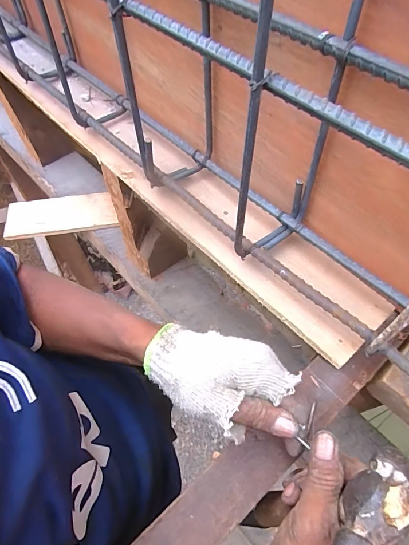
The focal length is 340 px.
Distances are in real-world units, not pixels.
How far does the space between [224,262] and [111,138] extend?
233 mm

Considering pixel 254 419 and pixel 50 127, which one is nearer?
pixel 254 419

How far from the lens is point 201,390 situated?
261 mm

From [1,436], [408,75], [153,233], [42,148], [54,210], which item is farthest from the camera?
[42,148]

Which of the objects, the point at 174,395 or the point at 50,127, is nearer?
the point at 174,395

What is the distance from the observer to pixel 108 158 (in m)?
0.476

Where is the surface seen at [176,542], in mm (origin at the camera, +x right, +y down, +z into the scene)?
(-22, 216, 267)

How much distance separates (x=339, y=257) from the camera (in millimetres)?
359

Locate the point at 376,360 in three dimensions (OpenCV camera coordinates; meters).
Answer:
(0.174, 0.090, 0.348)

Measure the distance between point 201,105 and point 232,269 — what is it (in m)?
0.203

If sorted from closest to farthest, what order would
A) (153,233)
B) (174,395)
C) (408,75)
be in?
(408,75) → (174,395) → (153,233)

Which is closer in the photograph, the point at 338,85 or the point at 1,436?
the point at 1,436

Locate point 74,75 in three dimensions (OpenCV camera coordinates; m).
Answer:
(-0.215, -0.326, 0.575)

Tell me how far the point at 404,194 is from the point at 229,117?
210mm

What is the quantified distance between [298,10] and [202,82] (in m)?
0.140

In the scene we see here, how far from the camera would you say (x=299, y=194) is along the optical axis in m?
0.365

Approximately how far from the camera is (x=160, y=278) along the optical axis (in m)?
0.666

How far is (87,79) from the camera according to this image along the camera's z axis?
0.547 metres

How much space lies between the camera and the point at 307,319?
35.4 centimetres

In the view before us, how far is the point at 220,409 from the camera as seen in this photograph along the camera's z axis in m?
0.254

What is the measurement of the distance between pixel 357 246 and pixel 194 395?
0.757 ft

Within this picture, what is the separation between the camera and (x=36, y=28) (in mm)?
658

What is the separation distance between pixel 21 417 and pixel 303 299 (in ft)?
0.899
